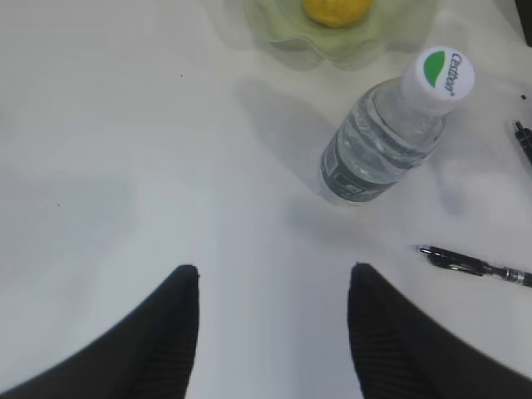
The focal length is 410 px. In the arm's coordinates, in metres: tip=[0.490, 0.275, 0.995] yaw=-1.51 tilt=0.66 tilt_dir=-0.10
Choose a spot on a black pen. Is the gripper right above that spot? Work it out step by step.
Black pen: at (442, 258)
Spot straight below the gripper: (236, 300)
Error right in the image ≈ 0.174 m
Error up in the image ≈ 0.038 m
Image right, in the arm's axes = (cos(yaw), sin(yaw)) = (cos(-1.51), sin(-1.51)) = (0.061, -0.998)
Image up, in the arm's axes = (-sin(yaw), cos(yaw)) = (0.998, 0.061)
Move = error right × image right + error up × image up = 0.174 × (0.061, -0.998) + 0.038 × (0.998, 0.061) = (0.049, -0.171) m
Goal = tip + move = (0.490, 0.275) + (0.049, -0.171) = (0.539, 0.104) m
Length of the move = √(0.049² + (-0.171)²) = 0.178 m
Lined up (within 0.02 m)? 0.178 ≥ 0.02, so no
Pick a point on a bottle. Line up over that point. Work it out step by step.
Bottle: at (392, 129)
Spot straight below the gripper: (236, 300)
Error right in the image ≈ 0.080 m
Error up in the image ≈ 0.095 m
Image right, in the arm's axes = (cos(yaw), sin(yaw)) = (cos(-1.51), sin(-1.51)) = (0.061, -0.998)
Image up, in the arm's axes = (-sin(yaw), cos(yaw)) = (0.998, 0.061)
Move = error right × image right + error up × image up = 0.080 × (0.061, -0.998) + 0.095 × (0.998, 0.061) = (0.100, -0.074) m
Goal = tip + move = (0.490, 0.275) + (0.100, -0.074) = (0.590, 0.201) m
Length of the move = √(0.100² + (-0.074)²) = 0.124 m
Lined up before moving (within 0.02 m)? 0.124 ≥ 0.02, so no
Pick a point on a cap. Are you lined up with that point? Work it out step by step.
Cap: at (440, 79)
Spot straight below the gripper: (236, 300)
Error right in the image ≈ 0.086 m
Error up in the image ≈ 0.103 m
Image right, in the arm's axes = (cos(yaw), sin(yaw)) = (cos(-1.51), sin(-1.51)) = (0.061, -0.998)
Image up, in the arm's axes = (-sin(yaw), cos(yaw)) = (0.998, 0.061)
Move = error right × image right + error up × image up = 0.086 × (0.061, -0.998) + 0.103 × (0.998, 0.061) = (0.108, -0.080) m
Goal = tip + move = (0.490, 0.275) + (0.108, -0.080) = (0.598, 0.195) m
Length of the move = √(0.108² + (-0.080)²) = 0.134 m
Lined up (within 0.02 m)? 0.134 ≥ 0.02, so no
